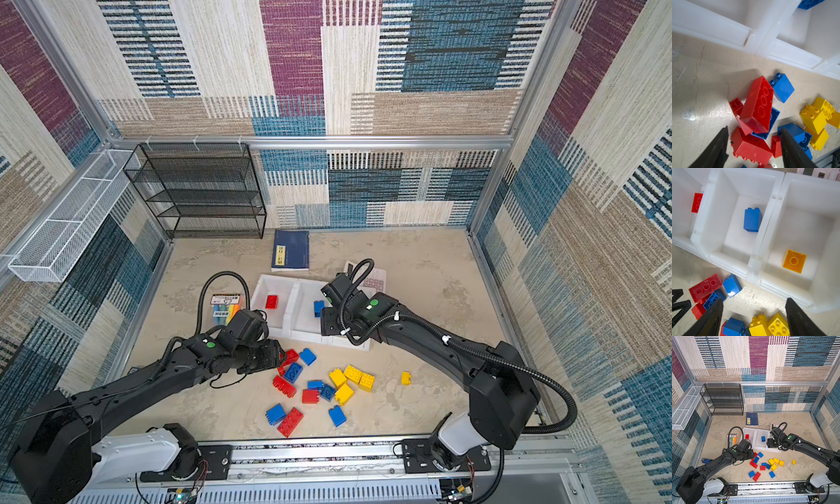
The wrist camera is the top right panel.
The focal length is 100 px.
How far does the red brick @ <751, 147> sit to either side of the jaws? 0.2 cm left
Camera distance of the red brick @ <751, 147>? 13.6 cm
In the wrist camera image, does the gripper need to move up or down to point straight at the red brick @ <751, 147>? Down
